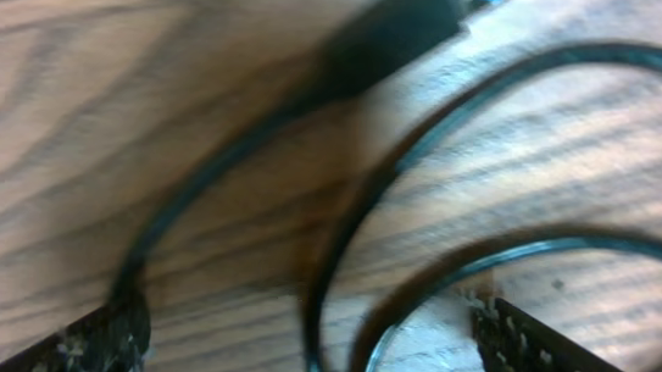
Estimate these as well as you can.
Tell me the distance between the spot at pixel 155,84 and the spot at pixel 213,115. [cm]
1.4 centimeters
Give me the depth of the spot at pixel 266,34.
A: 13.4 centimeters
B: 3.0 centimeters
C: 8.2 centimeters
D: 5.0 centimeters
C
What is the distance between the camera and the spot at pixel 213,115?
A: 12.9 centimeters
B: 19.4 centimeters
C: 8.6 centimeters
C
